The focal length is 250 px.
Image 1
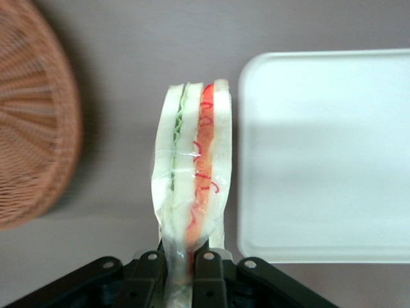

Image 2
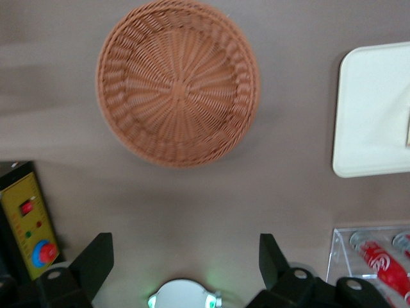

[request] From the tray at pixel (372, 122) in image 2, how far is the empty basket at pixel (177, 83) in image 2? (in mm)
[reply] about 408 mm
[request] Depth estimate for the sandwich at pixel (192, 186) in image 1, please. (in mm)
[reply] about 140 mm
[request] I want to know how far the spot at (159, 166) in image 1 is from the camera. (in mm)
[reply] about 144 mm
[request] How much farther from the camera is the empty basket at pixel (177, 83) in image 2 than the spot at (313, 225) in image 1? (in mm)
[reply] 152 mm
